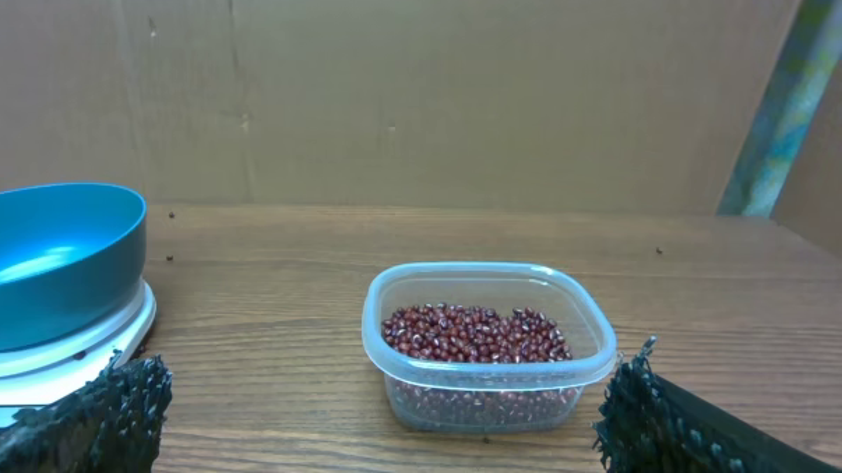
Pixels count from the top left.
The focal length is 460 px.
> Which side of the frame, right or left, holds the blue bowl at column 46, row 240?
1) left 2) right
1) left
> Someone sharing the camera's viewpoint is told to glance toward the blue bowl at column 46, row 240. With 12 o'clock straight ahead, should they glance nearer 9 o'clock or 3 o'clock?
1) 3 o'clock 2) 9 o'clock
2) 9 o'clock
